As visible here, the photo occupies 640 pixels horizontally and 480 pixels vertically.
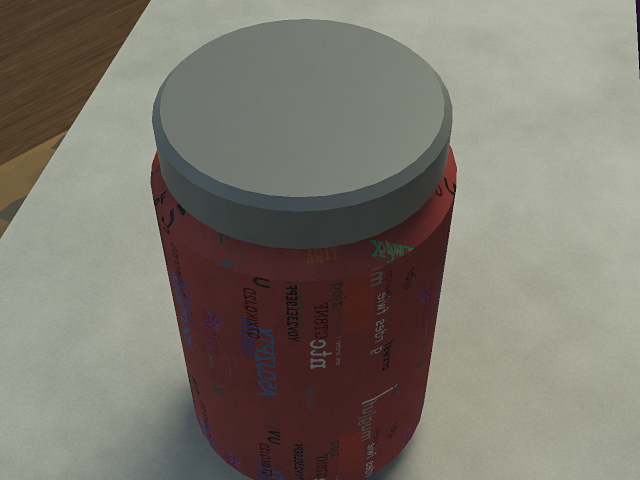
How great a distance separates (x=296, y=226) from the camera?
17.8 centimetres

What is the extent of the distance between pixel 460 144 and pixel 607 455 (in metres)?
0.146

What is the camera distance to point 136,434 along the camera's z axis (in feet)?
0.896

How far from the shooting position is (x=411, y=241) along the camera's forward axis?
0.192 m

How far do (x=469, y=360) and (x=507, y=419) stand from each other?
0.080 ft

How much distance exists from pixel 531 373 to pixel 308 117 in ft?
0.456

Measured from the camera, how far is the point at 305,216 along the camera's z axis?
17.6 centimetres

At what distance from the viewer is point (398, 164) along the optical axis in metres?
0.181

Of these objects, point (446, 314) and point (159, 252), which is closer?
point (446, 314)

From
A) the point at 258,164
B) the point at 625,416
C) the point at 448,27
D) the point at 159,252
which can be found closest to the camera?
the point at 258,164

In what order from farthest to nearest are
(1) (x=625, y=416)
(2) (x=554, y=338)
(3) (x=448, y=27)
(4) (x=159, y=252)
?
(3) (x=448, y=27) → (4) (x=159, y=252) → (2) (x=554, y=338) → (1) (x=625, y=416)

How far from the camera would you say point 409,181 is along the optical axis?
0.591ft

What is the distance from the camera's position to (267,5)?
437mm

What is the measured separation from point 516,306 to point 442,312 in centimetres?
2.6

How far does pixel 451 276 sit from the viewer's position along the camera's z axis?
0.316 m

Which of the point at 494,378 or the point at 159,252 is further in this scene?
the point at 159,252

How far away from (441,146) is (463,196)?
16.0 cm

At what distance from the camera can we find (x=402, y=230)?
0.191 meters

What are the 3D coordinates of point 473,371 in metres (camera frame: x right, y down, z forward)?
(0.050, 0.043, 0.289)

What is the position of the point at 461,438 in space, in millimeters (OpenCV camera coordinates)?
(43, 61, 272)

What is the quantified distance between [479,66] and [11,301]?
8.91 inches

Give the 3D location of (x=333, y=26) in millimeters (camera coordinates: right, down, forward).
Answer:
(3, -52, 215)
